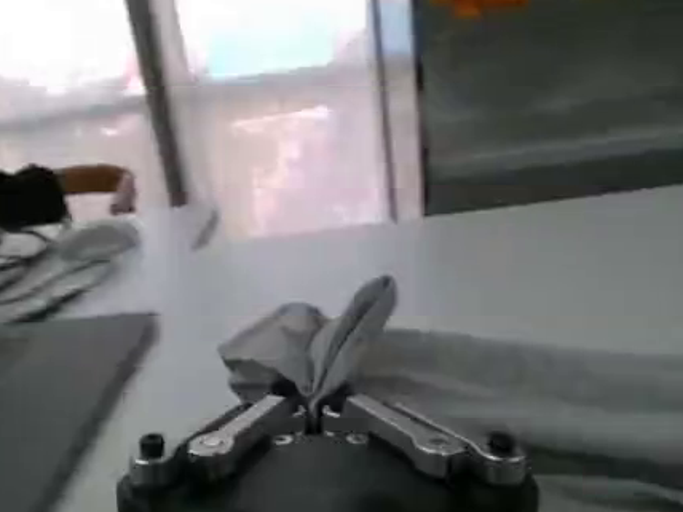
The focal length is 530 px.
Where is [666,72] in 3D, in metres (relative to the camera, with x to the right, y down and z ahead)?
(0.842, -0.481, 1.486)

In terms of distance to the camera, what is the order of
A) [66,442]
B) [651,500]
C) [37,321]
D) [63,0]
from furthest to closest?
[63,0]
[37,321]
[66,442]
[651,500]

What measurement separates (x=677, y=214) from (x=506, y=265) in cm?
19.6

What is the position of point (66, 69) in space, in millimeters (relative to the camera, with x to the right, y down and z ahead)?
(-916, -622, 1649)

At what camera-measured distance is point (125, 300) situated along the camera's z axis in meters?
0.492

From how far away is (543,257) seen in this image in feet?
1.577

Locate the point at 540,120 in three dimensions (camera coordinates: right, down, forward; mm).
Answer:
(492, -341, 1389)

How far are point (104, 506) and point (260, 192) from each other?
5.163 feet

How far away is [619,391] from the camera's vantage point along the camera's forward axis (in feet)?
0.962

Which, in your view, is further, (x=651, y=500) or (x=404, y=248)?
(x=404, y=248)

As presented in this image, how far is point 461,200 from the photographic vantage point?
1.545m

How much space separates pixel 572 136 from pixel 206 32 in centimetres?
109.2

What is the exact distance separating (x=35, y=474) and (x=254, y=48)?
5.133 ft

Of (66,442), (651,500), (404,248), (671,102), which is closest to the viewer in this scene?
(651,500)

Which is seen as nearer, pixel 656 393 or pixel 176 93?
pixel 656 393

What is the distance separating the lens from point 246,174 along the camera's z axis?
175.9cm

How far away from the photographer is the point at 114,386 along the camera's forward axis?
1.108ft

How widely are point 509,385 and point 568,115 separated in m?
1.274

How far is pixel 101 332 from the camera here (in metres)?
0.404

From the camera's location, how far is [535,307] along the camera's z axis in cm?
40.2

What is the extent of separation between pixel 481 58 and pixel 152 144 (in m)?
1.060

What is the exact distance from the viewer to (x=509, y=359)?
30.6cm
